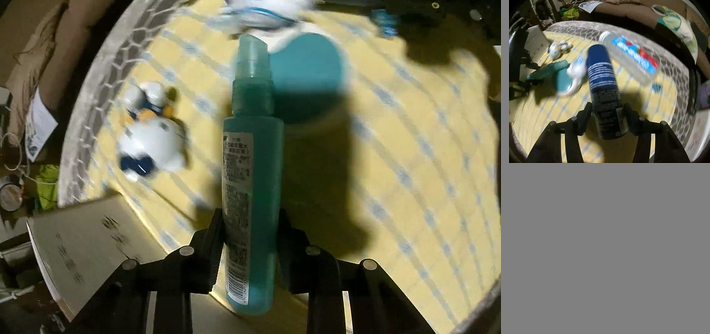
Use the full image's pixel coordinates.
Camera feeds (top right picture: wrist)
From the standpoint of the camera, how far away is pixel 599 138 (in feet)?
0.396

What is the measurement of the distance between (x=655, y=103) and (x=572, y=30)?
1.215ft

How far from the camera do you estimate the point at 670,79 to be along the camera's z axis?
0.161m

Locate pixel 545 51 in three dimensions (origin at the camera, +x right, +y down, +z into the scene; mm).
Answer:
(-230, -119, 200)

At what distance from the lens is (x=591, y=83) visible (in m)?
0.116

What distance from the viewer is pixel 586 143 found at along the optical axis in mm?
116

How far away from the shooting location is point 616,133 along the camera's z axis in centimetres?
8.2

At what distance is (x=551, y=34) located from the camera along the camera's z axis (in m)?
0.245

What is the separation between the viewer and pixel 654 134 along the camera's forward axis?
117mm

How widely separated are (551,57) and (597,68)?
0.544 ft

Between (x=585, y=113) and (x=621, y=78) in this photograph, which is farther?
(x=621, y=78)

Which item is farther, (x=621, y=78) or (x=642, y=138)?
(x=621, y=78)

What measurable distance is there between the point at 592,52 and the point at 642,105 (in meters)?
0.146

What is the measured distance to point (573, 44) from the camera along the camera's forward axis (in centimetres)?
20.4

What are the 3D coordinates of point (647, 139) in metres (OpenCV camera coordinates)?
(0.033, 0.047, 0.045)

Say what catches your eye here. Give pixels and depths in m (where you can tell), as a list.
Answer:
- dark blue can (603, 81): 0.108 m
- yellow checked tablecloth (540, 113)
- blue label (632, 56): 0.134 m

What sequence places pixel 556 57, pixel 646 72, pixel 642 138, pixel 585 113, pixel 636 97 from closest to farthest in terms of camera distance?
pixel 642 138, pixel 585 113, pixel 646 72, pixel 636 97, pixel 556 57

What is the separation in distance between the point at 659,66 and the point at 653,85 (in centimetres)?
4.7
